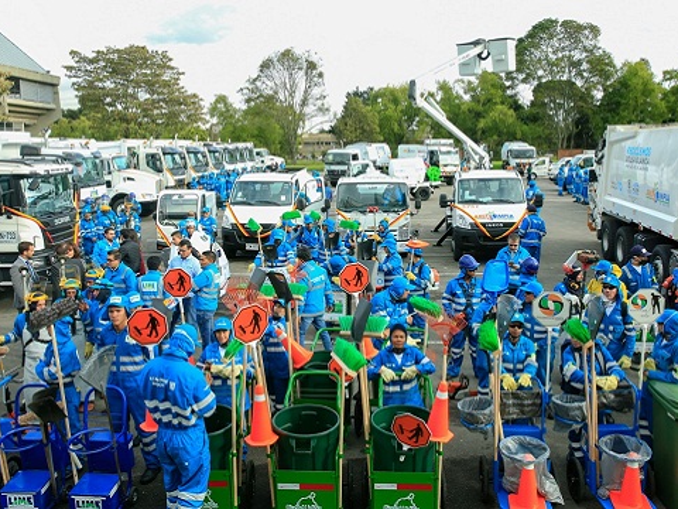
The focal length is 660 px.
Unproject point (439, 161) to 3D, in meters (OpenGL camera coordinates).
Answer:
(6.24, 5.72, -41.09)

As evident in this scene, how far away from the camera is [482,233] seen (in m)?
15.7

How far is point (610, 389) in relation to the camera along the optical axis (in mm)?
5842

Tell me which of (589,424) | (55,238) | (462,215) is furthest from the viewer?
(462,215)

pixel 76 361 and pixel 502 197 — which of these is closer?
pixel 76 361

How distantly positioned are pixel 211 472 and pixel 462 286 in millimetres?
4505

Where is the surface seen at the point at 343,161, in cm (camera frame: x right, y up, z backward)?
(28, 530, -3806)

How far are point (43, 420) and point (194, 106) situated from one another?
160 ft

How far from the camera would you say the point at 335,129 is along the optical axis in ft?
210

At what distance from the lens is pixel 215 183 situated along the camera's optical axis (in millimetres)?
28493

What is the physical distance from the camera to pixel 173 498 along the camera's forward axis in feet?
16.8

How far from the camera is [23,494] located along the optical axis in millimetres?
5575

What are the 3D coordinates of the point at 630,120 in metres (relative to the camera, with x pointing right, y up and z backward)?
(23.06, 10.55, -52.63)

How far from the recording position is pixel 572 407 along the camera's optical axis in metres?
5.81

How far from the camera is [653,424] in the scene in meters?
5.95

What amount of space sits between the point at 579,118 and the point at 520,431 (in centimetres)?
5877

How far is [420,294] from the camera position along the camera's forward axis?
975 centimetres

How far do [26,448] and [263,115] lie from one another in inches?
2087

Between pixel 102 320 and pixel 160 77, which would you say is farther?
pixel 160 77

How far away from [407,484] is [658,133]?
37.7 feet

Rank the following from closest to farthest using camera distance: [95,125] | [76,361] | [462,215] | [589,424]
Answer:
[589,424]
[76,361]
[462,215]
[95,125]

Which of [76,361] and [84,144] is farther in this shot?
[84,144]

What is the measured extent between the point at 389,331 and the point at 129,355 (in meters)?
2.67
